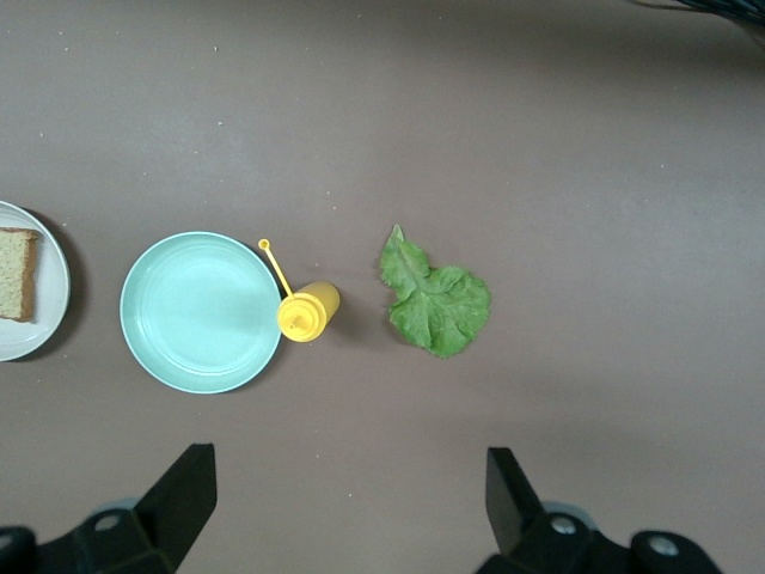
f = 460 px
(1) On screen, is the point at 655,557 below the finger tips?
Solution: Yes
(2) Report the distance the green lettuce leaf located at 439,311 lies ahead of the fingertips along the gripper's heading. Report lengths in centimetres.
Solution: Approx. 40.5 cm
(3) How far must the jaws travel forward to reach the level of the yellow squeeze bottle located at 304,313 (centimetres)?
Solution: Approx. 26.8 cm
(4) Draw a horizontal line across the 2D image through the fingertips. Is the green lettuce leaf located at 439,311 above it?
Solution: Yes
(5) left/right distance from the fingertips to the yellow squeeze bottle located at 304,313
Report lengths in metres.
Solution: Left 0.062 m
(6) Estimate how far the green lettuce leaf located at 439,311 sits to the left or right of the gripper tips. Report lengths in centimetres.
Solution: Right 8.1 cm
